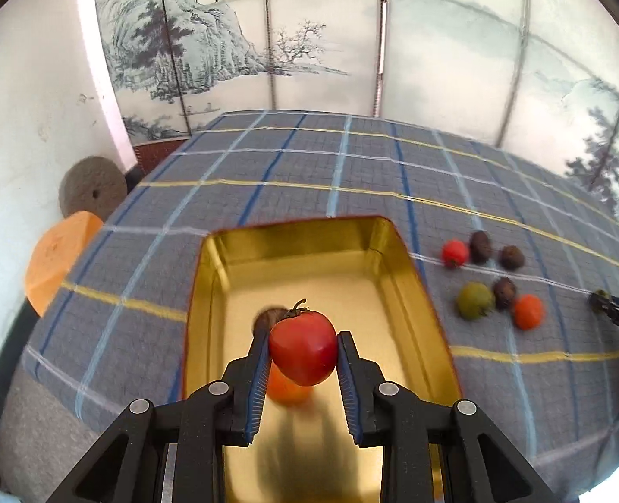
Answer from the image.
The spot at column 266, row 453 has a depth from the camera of 5.9 in.
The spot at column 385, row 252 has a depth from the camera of 10.0 in.
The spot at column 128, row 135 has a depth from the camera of 49.5 in.
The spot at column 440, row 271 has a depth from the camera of 10.3 in.
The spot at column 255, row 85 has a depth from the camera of 39.7 in.
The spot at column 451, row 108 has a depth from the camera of 29.4 in.
